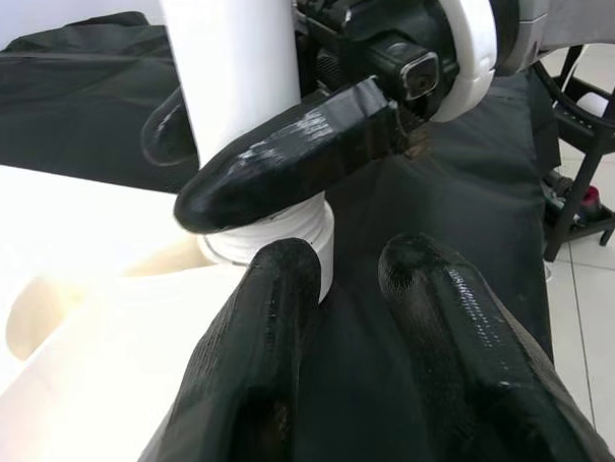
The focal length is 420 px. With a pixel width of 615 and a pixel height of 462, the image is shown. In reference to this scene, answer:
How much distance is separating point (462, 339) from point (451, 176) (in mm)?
218

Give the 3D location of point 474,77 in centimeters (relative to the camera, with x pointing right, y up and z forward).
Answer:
(5.2, 4.8, 12.6)

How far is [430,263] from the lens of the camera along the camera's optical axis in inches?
3.05

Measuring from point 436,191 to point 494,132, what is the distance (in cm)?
8.8

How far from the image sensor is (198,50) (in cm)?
12.2

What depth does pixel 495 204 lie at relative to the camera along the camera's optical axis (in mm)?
238

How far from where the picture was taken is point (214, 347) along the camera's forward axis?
0.205 ft

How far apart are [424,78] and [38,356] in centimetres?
15.8

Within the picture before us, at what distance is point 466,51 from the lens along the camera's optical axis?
0.395 feet

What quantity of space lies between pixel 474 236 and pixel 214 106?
0.156 m

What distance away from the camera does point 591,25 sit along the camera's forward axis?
0.446ft

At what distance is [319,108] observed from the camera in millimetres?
116

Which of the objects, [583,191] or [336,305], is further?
[583,191]

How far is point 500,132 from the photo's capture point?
0.295 meters

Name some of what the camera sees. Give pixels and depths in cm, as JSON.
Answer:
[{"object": "leg", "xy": [231, 66], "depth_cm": 12.0}]

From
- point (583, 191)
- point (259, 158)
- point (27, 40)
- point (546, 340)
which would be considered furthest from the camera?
point (583, 191)

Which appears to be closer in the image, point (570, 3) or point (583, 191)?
point (570, 3)

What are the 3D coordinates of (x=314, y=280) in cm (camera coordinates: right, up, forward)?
(0.2, -1.1, 9.5)
